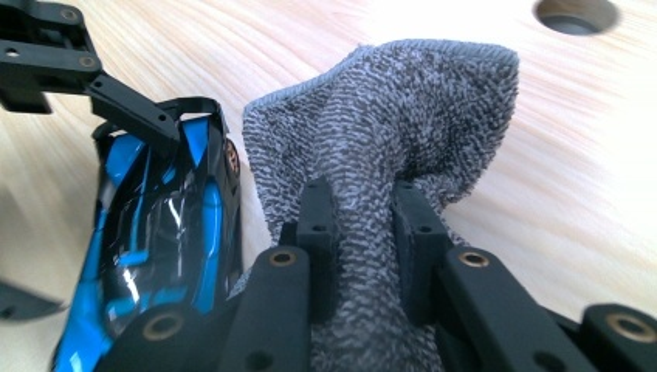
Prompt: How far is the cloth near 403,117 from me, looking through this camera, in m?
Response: approximately 0.086 m

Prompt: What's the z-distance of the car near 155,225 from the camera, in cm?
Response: approximately 14.3 cm

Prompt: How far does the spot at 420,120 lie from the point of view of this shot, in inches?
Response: approximately 3.5 in

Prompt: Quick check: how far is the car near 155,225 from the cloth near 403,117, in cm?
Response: approximately 11.4 cm

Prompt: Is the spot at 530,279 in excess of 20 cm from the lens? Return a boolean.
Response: false

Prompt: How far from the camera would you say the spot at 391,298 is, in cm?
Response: approximately 7.4 cm

